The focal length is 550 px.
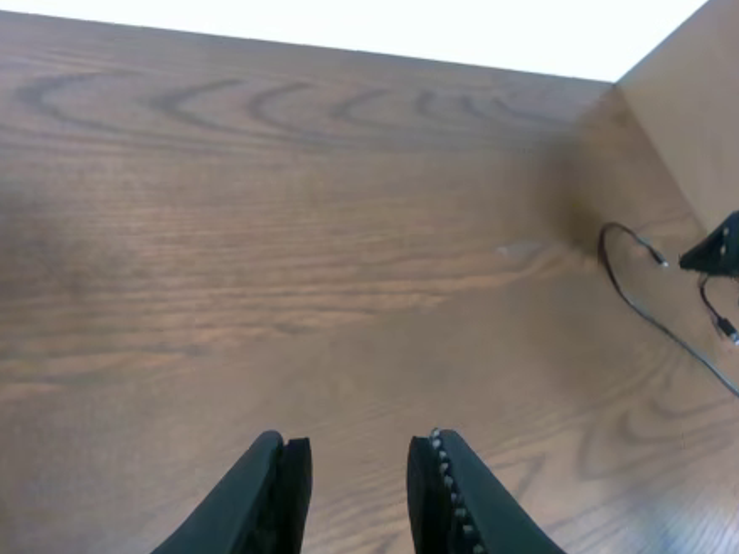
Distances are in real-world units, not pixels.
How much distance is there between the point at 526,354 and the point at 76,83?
51.9 centimetres

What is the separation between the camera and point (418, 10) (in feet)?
2.228

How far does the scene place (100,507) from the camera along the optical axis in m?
0.350

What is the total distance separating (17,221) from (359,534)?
13.87 inches

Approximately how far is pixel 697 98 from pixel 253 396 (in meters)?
0.932

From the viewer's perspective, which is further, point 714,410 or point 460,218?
point 714,410

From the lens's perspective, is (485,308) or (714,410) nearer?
(485,308)

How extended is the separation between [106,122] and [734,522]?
81.4 centimetres

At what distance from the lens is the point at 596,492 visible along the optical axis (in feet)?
1.867

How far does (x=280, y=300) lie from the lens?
1.582 feet

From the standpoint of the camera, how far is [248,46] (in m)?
0.605

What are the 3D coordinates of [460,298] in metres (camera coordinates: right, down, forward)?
(0.098, 0.023, 0.593)

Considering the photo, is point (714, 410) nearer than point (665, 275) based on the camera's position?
Yes

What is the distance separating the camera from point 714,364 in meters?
0.788

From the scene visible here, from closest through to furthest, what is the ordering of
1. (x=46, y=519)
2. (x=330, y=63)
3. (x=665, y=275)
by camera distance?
(x=46, y=519) → (x=330, y=63) → (x=665, y=275)

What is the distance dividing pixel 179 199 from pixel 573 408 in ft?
1.520

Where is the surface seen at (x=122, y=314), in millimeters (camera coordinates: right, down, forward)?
(-187, 28, 410)

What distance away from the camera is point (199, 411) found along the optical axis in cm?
40.7

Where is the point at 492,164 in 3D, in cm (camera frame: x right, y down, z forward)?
(16.5, -15.2, 73.5)

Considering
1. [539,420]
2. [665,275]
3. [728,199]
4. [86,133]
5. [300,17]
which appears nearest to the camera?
[86,133]

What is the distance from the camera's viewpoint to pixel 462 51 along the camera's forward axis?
31.03 inches

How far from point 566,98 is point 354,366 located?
26.66 inches

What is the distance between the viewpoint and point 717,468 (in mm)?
686
